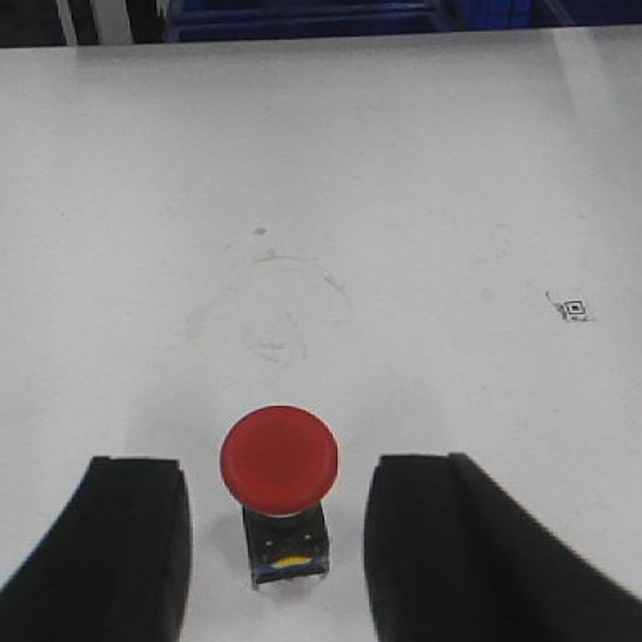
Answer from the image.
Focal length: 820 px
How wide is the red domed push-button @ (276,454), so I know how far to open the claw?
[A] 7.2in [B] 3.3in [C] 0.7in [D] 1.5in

[D]

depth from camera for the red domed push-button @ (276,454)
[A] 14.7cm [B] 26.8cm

[B]

